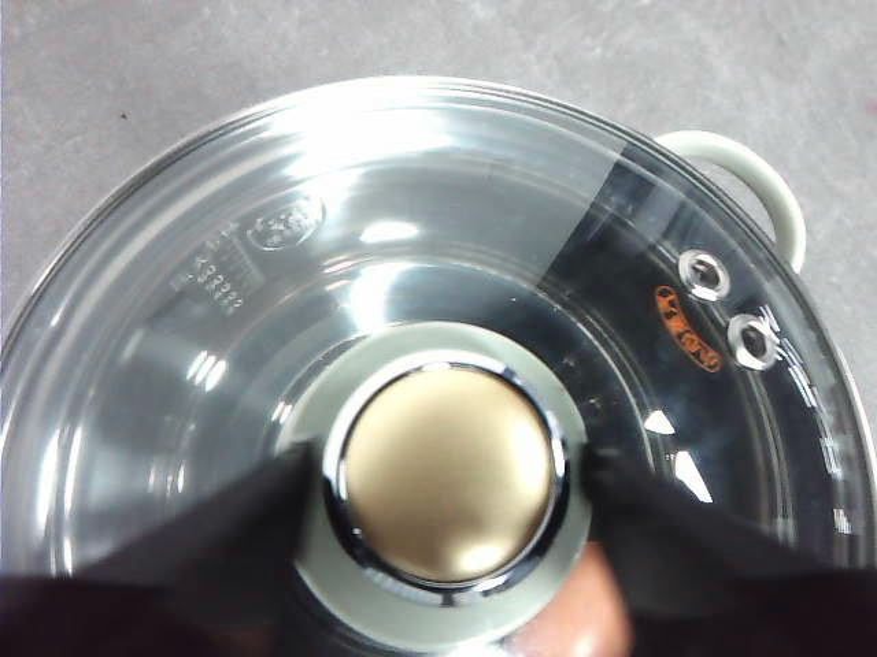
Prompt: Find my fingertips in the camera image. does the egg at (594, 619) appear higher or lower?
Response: Lower.

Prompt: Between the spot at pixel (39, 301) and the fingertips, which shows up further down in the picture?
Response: The fingertips.

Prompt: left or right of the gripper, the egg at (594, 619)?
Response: Right.

